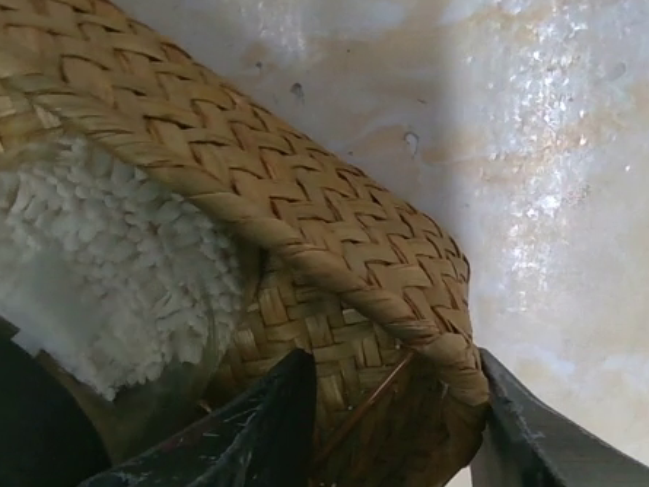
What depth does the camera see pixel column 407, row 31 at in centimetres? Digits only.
14.8

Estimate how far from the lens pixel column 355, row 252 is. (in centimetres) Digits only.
11.4

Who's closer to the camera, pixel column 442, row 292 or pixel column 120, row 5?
pixel column 442, row 292

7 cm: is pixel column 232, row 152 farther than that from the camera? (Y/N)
Y

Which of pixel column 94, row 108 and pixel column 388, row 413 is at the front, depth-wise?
pixel column 94, row 108

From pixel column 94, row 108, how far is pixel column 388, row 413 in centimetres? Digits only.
9.9

